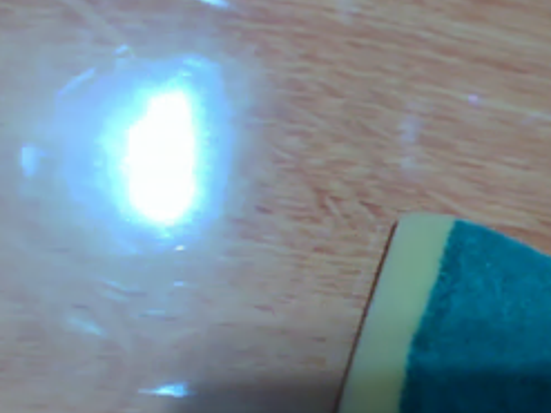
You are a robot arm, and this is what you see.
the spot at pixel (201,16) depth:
24.5cm
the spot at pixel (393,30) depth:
24.9cm
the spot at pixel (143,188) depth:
24.1cm
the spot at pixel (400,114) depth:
24.8cm
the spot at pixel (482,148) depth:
25.0cm
